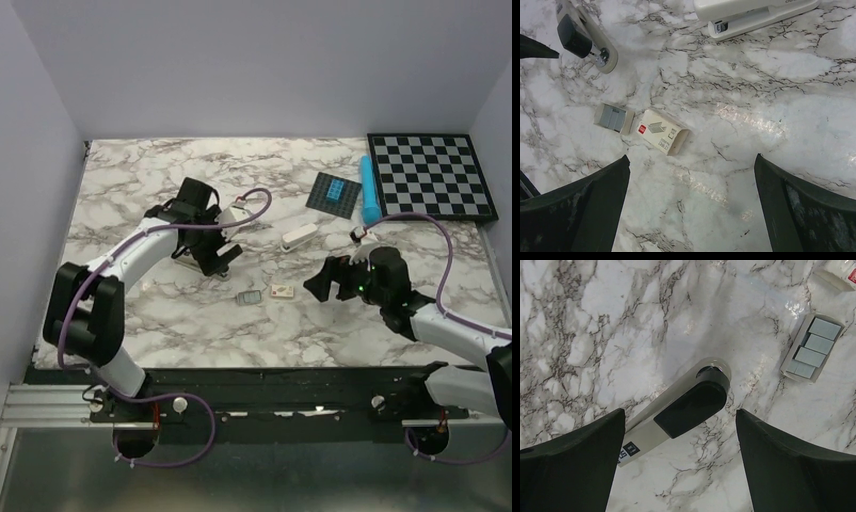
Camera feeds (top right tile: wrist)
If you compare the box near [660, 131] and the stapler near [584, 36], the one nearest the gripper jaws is the box.
